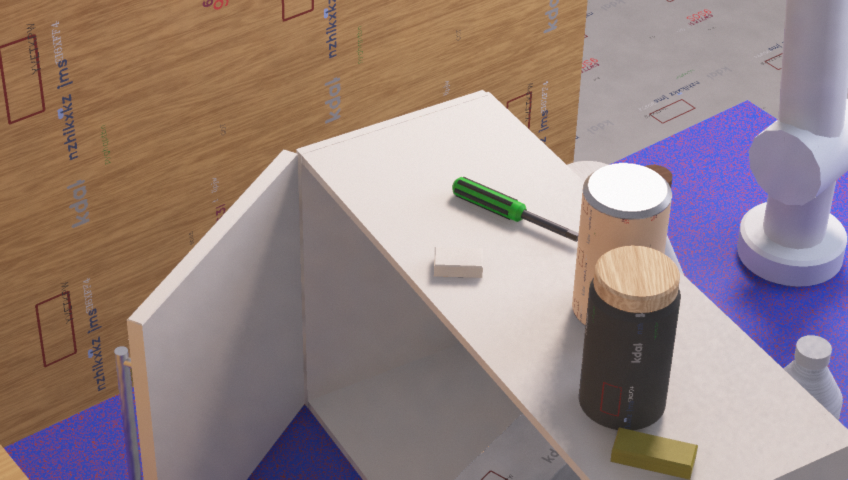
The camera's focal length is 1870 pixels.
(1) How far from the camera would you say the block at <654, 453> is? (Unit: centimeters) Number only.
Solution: 132
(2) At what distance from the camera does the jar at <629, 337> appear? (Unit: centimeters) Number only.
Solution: 129
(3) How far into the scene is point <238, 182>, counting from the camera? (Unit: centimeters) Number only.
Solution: 220
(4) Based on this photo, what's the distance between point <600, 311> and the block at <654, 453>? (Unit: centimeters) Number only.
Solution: 11
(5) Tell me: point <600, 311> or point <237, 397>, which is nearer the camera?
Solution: point <600, 311>
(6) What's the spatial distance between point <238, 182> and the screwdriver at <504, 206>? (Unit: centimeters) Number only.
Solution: 72
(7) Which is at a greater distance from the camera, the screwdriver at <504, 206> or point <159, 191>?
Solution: point <159, 191>
